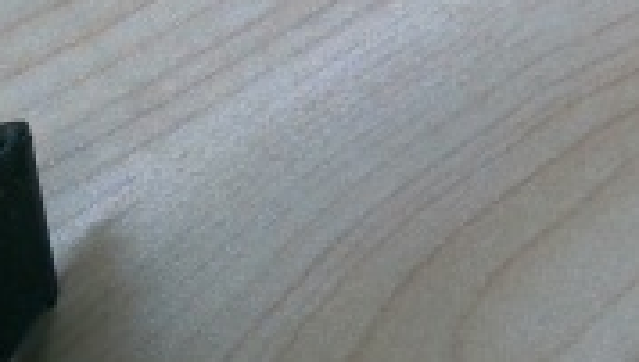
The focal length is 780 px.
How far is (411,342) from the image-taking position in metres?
0.093

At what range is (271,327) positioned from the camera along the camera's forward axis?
0.310 feet

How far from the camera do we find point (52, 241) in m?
0.100

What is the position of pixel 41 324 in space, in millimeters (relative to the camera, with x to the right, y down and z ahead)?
(-33, 17, 96)

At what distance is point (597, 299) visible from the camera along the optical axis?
9.3cm

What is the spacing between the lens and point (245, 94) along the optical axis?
0.347 feet

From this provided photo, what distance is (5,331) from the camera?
79 mm

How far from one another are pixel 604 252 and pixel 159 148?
5.8 cm

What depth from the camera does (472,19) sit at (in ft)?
0.355

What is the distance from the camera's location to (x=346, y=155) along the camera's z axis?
102mm

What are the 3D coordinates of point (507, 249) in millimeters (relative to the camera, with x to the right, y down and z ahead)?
(24, 9, 96)

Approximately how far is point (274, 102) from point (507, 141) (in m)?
0.031

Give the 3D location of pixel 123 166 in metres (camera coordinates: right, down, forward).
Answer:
(-0.025, -0.002, 0.103)

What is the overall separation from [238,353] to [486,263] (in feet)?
0.105

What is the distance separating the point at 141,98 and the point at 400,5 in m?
0.038

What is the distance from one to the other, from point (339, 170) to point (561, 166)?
0.029 m

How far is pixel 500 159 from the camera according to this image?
0.330 feet

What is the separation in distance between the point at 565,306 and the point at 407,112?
32 millimetres
